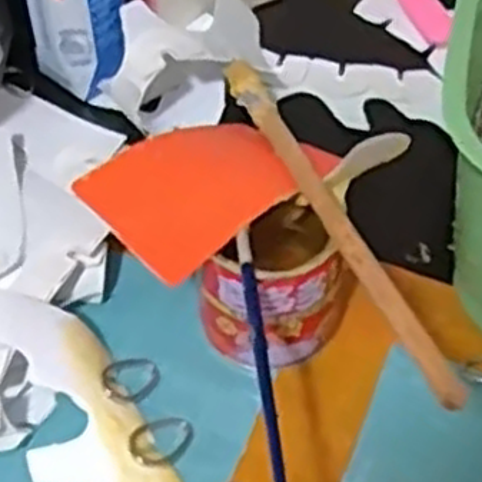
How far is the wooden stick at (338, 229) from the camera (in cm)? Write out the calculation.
Opposite edges: (230, 62), (463, 407)
True size ≈ 16.6 cm
Apparent size = √((463 - 230)² + (407 - 62)²) = 416 px
Focal length ≈ 970 px
Depth = focal length × true size / apparent size = 970 × 16.6 / 416 = 38.7 cm
